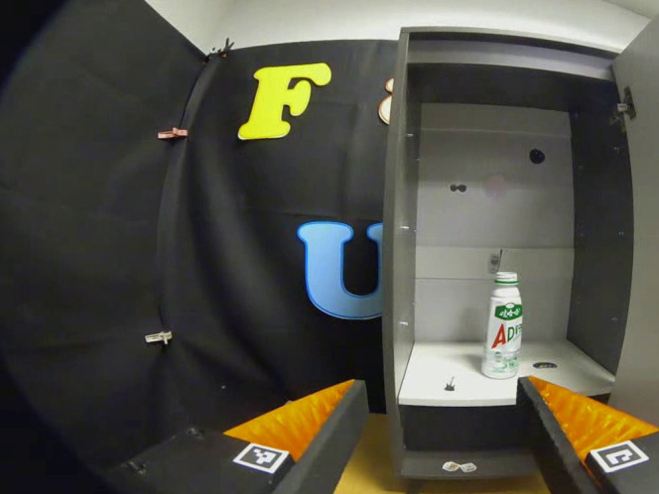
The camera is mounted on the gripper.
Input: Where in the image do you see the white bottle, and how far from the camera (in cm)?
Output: (502, 325), 42.4 centimetres
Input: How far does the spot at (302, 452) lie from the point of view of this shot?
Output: About 8.9 centimetres
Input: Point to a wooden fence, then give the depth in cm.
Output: No wooden fence in this image
